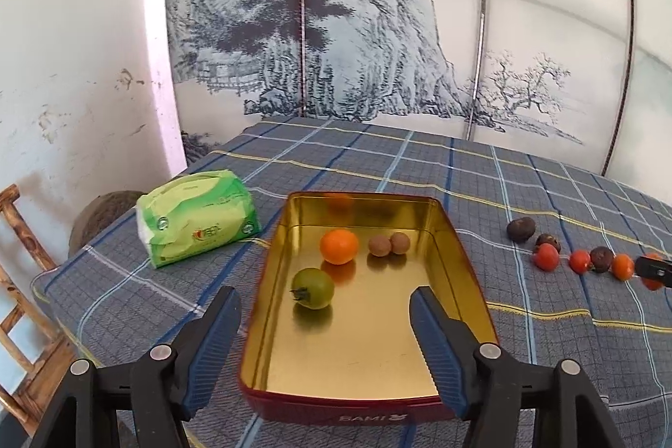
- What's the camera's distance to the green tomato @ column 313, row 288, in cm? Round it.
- 25 cm
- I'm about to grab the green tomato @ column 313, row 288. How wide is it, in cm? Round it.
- 4 cm
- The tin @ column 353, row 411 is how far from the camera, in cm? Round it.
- 15 cm
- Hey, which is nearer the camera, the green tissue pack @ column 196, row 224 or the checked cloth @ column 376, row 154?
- The green tissue pack
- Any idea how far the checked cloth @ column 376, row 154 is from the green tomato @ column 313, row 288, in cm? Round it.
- 39 cm
